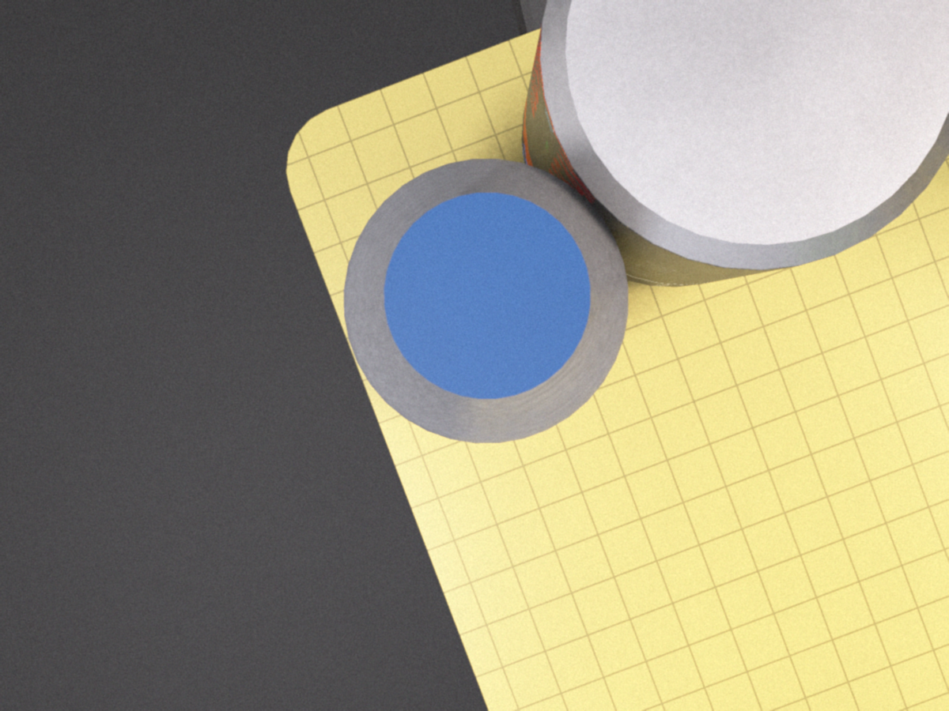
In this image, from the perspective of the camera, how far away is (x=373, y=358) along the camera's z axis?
0.228 m

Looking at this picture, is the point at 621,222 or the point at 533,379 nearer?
the point at 533,379

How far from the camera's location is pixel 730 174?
223mm

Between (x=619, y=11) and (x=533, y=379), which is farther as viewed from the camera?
(x=619, y=11)

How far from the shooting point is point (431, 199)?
8.70 inches

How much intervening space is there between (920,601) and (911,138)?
15.4 centimetres

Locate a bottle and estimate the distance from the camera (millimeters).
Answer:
(485, 301), 193 millimeters

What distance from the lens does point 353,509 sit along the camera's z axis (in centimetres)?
115.8

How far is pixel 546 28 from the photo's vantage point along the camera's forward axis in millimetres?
226

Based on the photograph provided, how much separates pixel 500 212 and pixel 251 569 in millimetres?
1009

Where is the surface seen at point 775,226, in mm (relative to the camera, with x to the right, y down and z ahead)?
(51, -22, 223)

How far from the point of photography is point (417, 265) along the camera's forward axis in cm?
19.2

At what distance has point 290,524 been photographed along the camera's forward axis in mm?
1159

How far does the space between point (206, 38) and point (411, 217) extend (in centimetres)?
98.9

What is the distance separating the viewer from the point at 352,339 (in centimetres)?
23.4

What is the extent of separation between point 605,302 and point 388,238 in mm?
38

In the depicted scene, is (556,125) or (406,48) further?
(406,48)

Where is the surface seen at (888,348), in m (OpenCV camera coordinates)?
(0.104, -0.002, 0.333)
